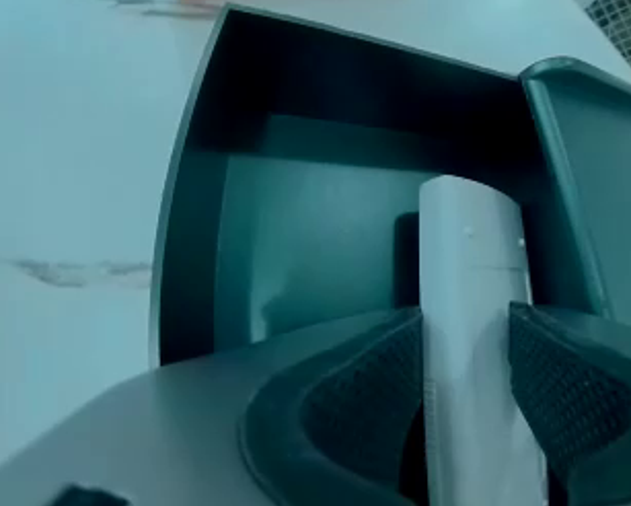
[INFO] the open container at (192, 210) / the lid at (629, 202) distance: 0.16m.
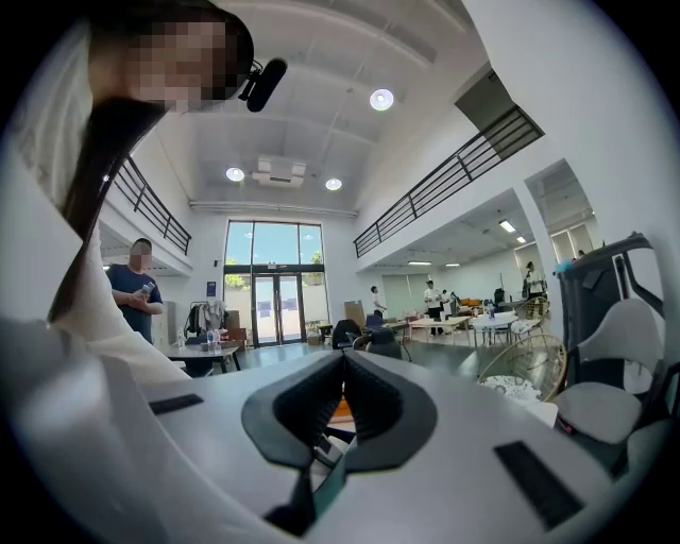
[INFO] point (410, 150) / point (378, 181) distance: 1.41m.
